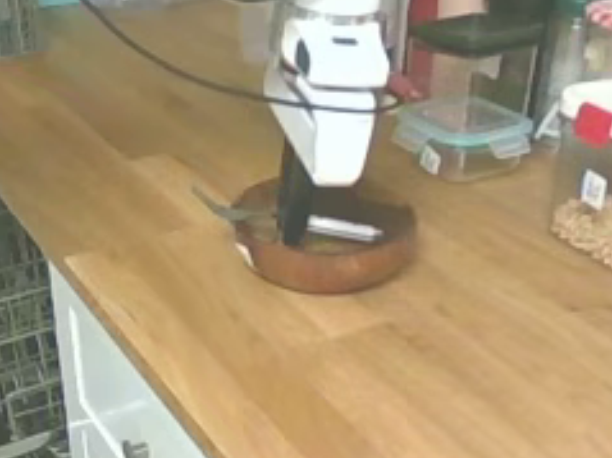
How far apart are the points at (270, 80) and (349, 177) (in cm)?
18.1
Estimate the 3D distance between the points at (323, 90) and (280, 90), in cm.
12.8
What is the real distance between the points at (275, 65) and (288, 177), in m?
0.107
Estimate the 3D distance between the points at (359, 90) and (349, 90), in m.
0.009
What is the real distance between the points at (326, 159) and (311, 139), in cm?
3.0
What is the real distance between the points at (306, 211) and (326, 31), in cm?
17.8
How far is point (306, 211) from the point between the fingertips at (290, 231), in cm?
3.2
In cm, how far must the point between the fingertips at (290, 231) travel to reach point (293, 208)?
3.4
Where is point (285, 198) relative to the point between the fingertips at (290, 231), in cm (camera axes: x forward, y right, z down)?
-2.3, -0.6, -2.9
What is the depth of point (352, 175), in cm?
79.1
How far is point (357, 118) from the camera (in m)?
0.772
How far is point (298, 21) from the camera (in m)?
0.788
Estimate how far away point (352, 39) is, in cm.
78.4
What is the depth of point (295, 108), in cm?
84.5
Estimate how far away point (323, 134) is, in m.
0.771
